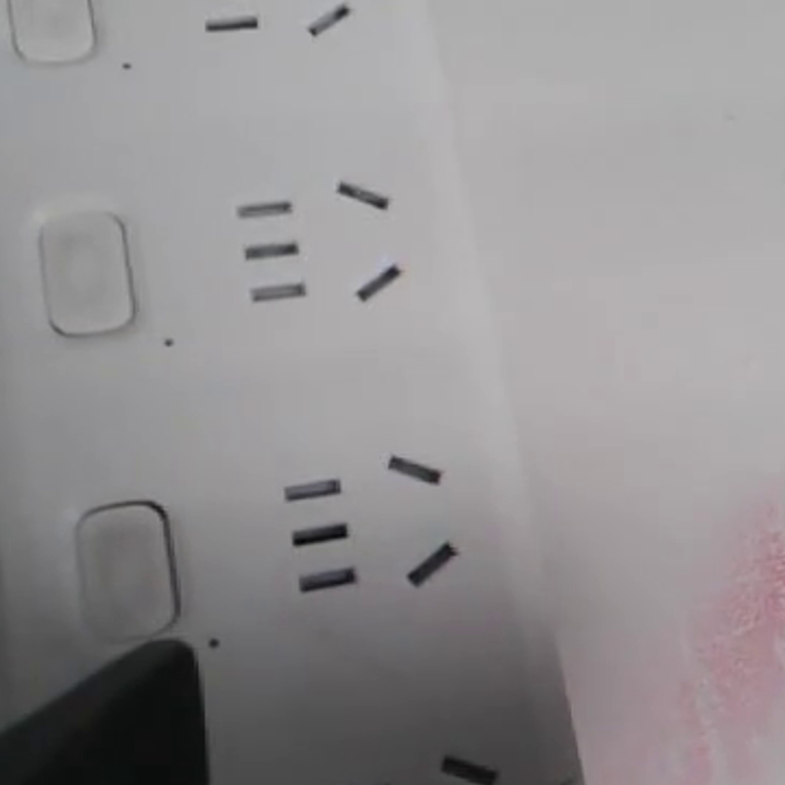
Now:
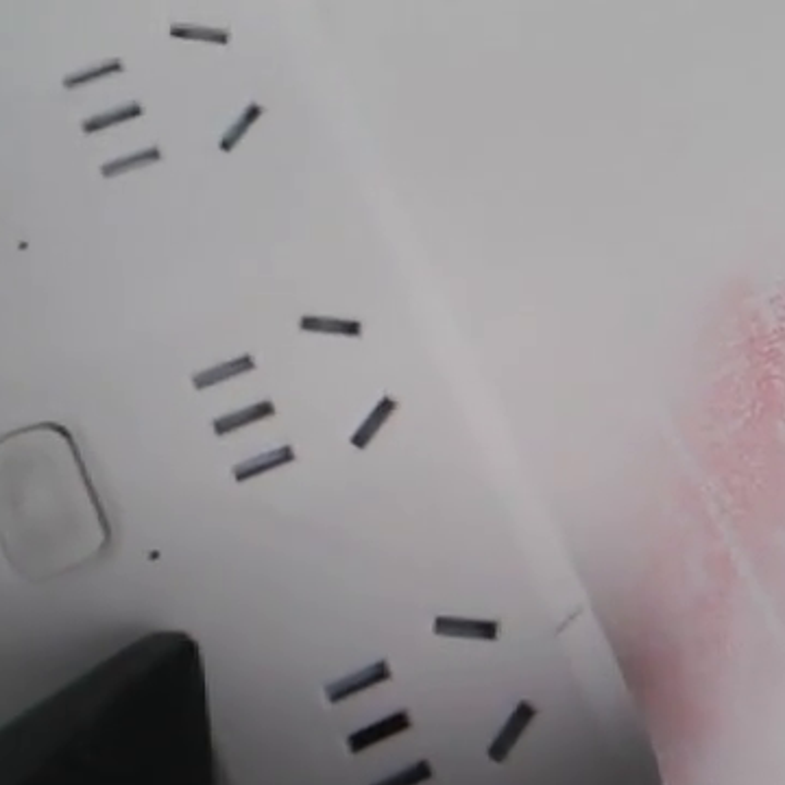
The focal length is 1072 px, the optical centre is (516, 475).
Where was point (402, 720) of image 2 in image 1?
out of view
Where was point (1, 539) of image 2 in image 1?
[82, 596]
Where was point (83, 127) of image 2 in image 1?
[245, 252]
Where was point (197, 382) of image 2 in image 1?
[288, 494]
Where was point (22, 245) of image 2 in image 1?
[168, 342]
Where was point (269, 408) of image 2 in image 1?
[344, 532]
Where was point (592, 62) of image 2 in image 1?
[682, 283]
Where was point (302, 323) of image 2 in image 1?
[390, 462]
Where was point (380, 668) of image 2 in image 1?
out of view
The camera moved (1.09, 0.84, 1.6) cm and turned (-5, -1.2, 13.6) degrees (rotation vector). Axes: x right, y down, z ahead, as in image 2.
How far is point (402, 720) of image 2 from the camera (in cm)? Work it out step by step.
Match in image 1: out of view, so can't triangulate
Depth: about 12.4 cm
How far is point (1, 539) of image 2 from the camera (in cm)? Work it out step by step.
Match in image 1: (82, 596)
Lens distortion: small
Without the rotation = (82, 596) rotated by (5, 1.2, -13.6) degrees = (141, 596)
Parallax in x = 141 - 1 = 140 px
Pixels from centre = 141 - 516 = -375 px
Depth = (focal length * move right - pixels from centre * move ahead) / parallax = (1072 * 1.09 - (-375) * 1.6) / 140 = (1168.48 - (-600)) / 140 = 1768.48 / 140 = 12.6 cm
